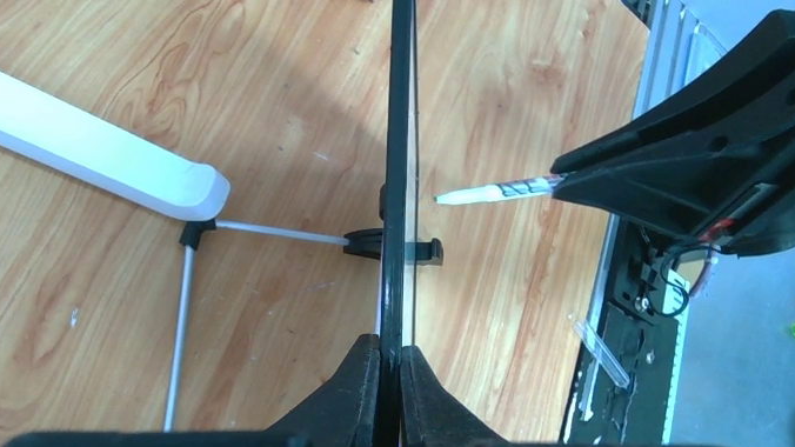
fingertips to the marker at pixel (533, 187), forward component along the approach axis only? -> 14.6 centimetres
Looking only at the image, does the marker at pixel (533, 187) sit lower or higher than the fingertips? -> higher
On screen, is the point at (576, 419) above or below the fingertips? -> below
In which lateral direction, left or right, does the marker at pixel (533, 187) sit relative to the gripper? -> right
